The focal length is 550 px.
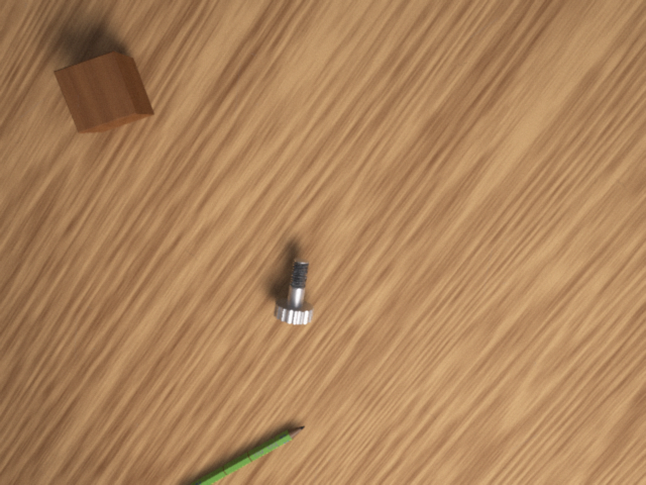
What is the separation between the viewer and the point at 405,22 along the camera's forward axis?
1.025 ft

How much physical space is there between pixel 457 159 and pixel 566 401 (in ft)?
0.58

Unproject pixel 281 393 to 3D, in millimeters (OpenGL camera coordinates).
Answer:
(-28, -99, -361)

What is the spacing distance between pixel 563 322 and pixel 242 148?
9.03 inches

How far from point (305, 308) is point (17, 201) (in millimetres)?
186

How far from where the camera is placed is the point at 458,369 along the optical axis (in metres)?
0.36

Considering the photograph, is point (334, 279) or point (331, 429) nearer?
point (334, 279)

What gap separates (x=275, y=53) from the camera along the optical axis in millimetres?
316

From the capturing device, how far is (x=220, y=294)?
34.7 centimetres

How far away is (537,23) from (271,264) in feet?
0.69

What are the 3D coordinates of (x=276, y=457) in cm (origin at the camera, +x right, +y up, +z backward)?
(-3.2, -14.5, -37.1)

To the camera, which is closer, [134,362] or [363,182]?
[363,182]

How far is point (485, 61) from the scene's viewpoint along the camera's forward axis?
0.32 meters

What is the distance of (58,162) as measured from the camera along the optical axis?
12.96 inches

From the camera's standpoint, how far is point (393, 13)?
0.31 m

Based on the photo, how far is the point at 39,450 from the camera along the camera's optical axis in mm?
370
